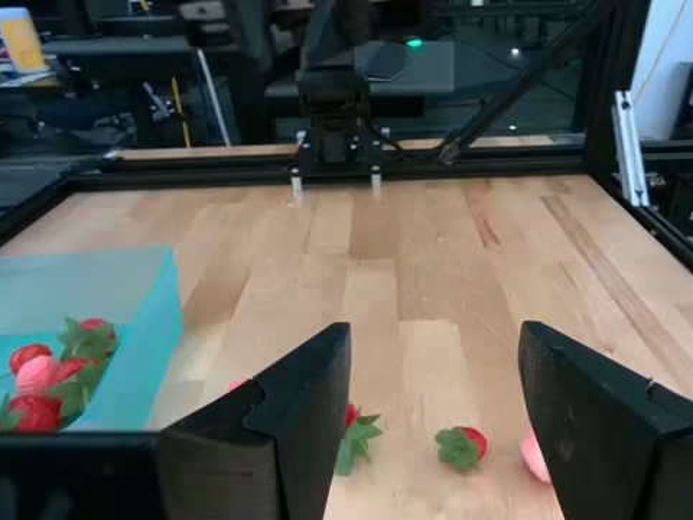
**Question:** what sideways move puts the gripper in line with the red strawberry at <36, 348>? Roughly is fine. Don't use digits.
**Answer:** Left: two hundred seventy millimetres.

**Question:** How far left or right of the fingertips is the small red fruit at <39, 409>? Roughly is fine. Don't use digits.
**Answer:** Left: two hundred twenty-eight millimetres.

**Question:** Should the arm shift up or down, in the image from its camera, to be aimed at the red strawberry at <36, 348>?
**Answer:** Down.

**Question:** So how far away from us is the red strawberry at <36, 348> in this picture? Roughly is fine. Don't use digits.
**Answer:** Three hundred thirty-five millimetres.

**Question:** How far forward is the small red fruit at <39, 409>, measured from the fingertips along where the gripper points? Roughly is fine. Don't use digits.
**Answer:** One hundred thirty-eight millimetres.

